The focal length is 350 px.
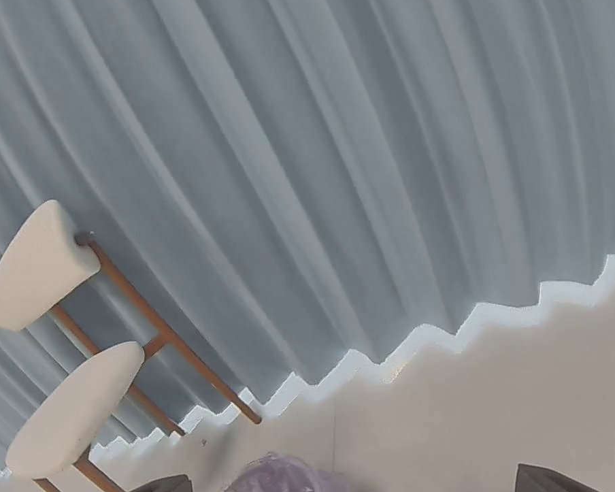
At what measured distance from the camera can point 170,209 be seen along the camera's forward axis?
84.2 centimetres

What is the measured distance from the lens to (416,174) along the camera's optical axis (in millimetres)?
720

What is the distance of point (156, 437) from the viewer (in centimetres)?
116.3

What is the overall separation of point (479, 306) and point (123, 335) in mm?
1064

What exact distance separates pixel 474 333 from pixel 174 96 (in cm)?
92.3

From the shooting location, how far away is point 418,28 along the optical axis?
63.2cm

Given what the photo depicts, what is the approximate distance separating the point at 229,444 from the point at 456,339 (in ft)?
2.424

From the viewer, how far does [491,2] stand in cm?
56.7

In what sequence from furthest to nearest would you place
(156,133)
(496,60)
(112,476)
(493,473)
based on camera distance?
(112,476) → (156,133) → (496,60) → (493,473)

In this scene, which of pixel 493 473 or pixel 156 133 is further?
pixel 156 133

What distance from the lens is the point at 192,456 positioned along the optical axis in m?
0.978

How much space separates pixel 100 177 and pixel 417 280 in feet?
2.606

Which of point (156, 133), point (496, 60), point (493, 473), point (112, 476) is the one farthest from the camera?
point (112, 476)

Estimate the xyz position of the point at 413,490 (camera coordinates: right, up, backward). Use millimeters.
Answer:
(200, -471, -559)

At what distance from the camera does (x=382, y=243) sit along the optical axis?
84.3 cm

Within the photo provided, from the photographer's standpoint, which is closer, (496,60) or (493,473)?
(493,473)

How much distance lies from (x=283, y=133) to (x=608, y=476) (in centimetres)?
88.9

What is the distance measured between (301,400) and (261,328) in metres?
0.247

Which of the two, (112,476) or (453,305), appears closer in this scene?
(453,305)

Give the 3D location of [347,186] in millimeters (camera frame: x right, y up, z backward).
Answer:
(87, 135, -789)

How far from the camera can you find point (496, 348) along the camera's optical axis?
2.521ft

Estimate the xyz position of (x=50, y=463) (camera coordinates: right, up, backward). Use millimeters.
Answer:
(-462, -347, -467)

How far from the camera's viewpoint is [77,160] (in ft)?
2.505
